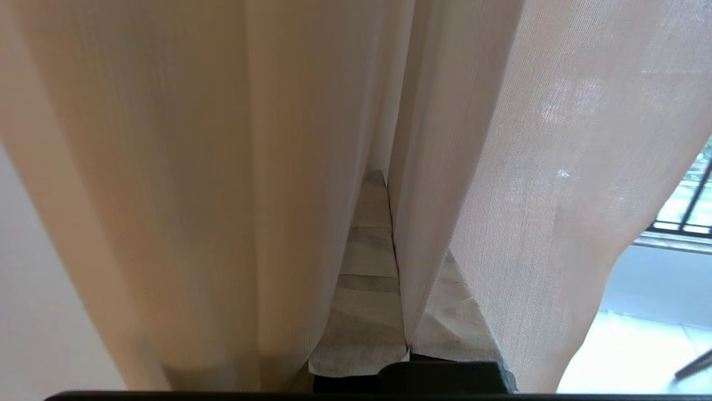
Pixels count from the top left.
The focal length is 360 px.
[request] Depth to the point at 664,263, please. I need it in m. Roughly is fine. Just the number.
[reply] 1.41
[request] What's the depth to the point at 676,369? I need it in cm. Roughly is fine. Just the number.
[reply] 131
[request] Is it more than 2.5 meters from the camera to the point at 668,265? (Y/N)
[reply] N
